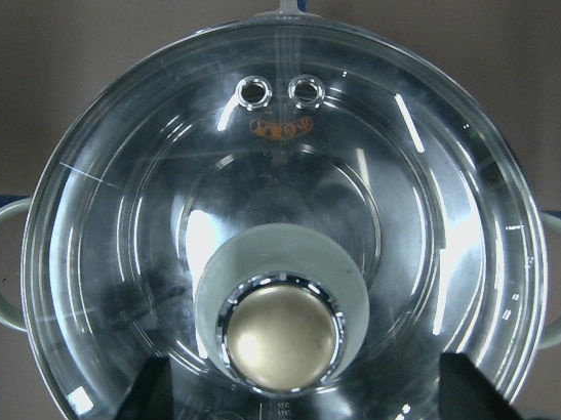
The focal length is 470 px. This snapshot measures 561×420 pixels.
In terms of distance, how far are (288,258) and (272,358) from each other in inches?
1.33

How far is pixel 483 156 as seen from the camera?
21.1 centimetres

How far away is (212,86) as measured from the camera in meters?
0.22

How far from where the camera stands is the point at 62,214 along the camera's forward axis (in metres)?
0.22

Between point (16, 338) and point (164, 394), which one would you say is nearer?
point (164, 394)

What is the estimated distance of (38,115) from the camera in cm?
34.3

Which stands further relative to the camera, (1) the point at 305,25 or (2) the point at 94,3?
(2) the point at 94,3

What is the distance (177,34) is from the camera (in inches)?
13.19

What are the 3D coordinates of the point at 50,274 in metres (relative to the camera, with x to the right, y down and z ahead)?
(-0.107, 0.030, 0.219)

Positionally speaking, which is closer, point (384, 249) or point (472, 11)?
point (384, 249)

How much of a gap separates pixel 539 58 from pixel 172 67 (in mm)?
271

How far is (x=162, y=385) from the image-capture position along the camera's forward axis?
0.453 ft

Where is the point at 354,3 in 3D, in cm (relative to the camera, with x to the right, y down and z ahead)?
(5.2, -14.7, 33.3)

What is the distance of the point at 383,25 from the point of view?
1.098 feet

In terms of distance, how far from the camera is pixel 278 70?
0.706 ft

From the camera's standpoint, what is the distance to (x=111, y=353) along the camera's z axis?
23.3 centimetres

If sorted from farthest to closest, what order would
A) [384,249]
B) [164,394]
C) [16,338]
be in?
[16,338]
[384,249]
[164,394]

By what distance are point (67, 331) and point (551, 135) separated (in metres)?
0.34

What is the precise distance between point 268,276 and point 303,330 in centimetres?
2.1

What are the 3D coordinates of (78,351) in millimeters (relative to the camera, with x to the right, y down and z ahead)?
(-96, 68, 227)

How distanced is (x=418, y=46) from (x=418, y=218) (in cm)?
15.5

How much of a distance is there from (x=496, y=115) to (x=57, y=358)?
31.9 cm

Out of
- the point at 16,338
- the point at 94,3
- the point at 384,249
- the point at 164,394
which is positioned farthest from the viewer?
the point at 16,338
